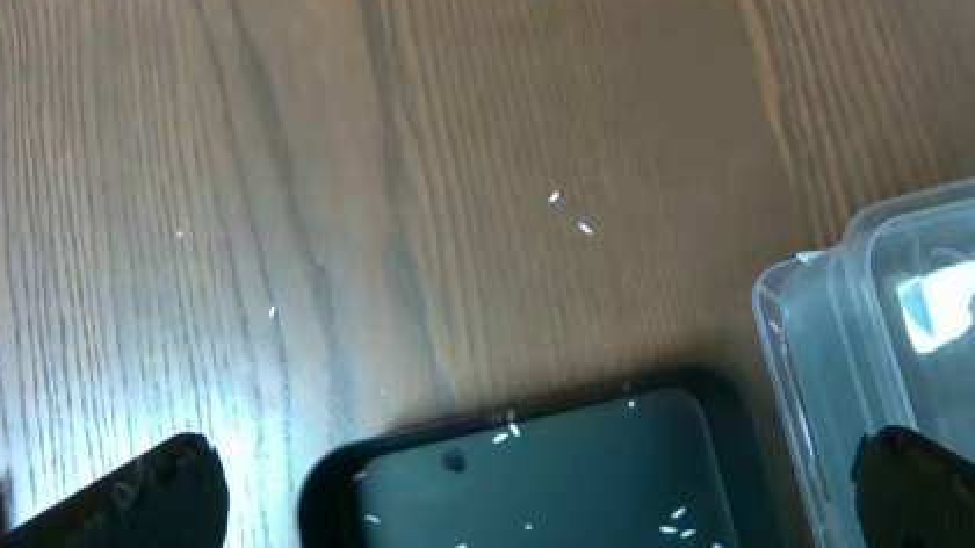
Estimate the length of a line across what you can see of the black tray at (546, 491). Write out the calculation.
Real size ≈ 20.6 cm
Edge pixels: (300, 496), (771, 496)
Size in the image = 771 - 300 = 471 px
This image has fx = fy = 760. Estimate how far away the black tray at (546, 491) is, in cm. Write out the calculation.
Distance from the camera = focal length * real size / size in the image = 760 * 20.6 / 471 = 33.2 cm
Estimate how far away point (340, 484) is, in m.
0.324
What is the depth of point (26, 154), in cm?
34.8
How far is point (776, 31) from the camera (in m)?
0.390
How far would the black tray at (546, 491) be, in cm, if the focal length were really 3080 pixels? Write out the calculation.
Distance from the camera = focal length * real size / size in the image = 3080 * 20.6 / 471 = 134.7 cm
